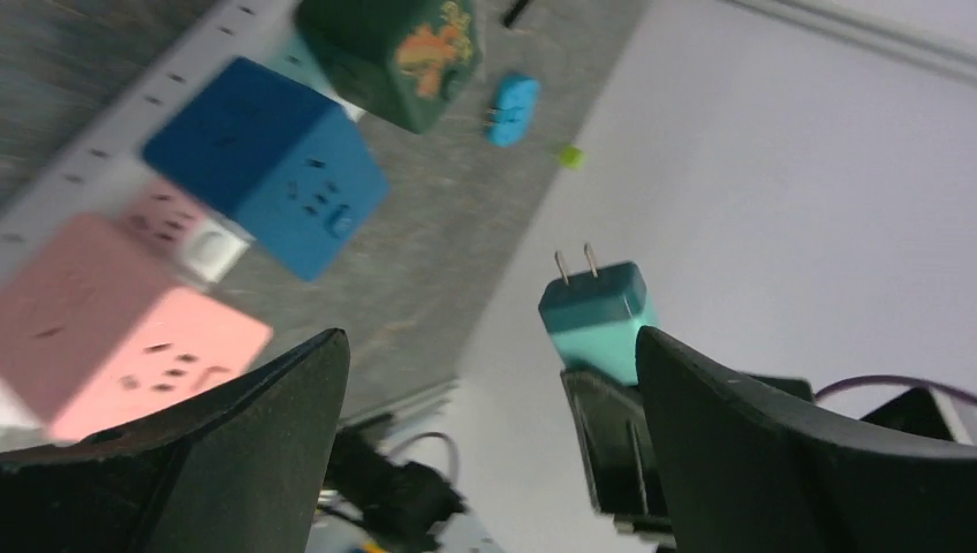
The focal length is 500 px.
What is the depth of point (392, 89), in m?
0.210
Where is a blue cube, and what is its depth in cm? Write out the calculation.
Pixel: (259, 149)
Edge pixels: (230, 218), (321, 96)
Apparent size = √((321 − 230)² + (218 − 96)²) = 152 px
Real size ≈ 5.6 cm
Distance = focal length × real size ÷ apparent size = 500 × 5.6 ÷ 152 = 18.4 cm
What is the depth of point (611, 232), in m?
0.767
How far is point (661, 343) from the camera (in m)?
0.127
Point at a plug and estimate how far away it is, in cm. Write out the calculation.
Pixel: (595, 302)
Edge pixels: (580, 366), (614, 265)
Apparent size = √((614 − 580)² + (366 − 265)²) = 107 px
Real size ≈ 4.3 cm
Distance = focal length × real size ÷ apparent size = 500 × 4.3 ÷ 107 = 20.1 cm
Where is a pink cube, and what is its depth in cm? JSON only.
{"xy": [120, 342], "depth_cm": 15.6}
